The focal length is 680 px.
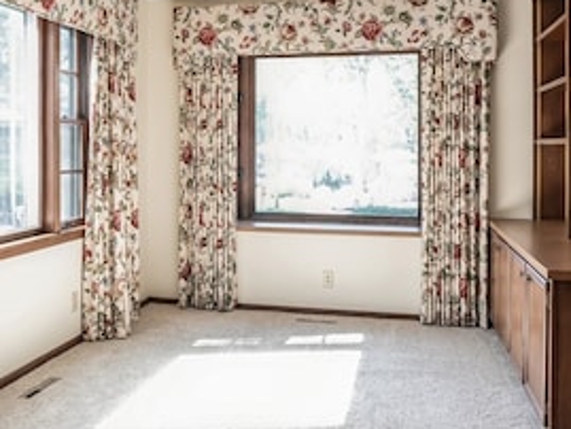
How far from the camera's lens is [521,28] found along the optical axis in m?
4.70

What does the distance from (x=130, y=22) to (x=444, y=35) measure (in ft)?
7.16

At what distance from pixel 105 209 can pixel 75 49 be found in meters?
1.06

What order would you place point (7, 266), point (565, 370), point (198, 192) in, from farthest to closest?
point (198, 192) → point (7, 266) → point (565, 370)

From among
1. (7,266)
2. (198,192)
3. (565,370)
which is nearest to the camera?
(565,370)

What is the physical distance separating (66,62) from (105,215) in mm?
1019

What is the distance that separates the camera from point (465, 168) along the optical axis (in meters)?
4.78

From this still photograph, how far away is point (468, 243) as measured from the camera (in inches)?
190

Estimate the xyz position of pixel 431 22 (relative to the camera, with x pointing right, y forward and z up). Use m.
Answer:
(1.01, 4.67, 1.34)

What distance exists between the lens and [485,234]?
15.8 ft

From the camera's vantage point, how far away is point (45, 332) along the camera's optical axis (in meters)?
4.03

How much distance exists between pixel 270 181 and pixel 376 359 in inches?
70.3

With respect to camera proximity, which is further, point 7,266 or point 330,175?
point 330,175

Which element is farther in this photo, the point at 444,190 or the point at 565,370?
the point at 444,190

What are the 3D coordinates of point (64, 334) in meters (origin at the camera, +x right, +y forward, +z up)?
(-1.38, 4.23, -0.73)

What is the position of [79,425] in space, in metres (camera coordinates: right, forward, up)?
(-0.94, 3.15, -0.95)

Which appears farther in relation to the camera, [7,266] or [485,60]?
[485,60]

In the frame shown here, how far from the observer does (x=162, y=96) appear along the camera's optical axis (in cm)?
524

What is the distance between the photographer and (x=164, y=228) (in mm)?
5370

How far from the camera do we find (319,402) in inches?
136

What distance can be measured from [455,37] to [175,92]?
2127mm

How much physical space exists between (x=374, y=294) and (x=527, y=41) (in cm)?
208

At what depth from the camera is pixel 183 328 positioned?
4.74m
